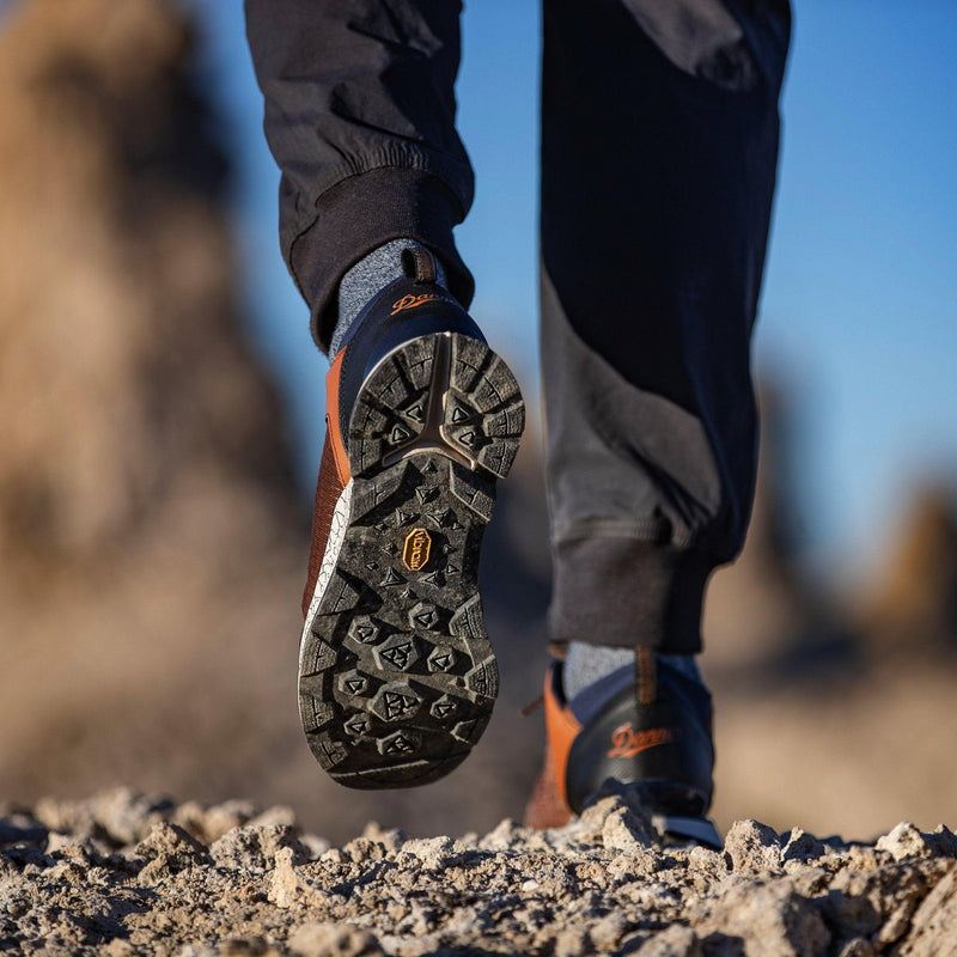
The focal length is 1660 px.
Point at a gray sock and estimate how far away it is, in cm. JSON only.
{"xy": [610, 662], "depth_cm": 114.2}
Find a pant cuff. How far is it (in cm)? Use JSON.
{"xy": [369, 229], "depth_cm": 89.7}
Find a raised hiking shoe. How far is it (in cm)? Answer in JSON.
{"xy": [404, 537], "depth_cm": 89.3}
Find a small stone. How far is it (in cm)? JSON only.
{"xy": [257, 846], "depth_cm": 102.5}
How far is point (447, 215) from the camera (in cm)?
92.4
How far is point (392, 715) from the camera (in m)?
0.91
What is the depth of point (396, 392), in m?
0.87
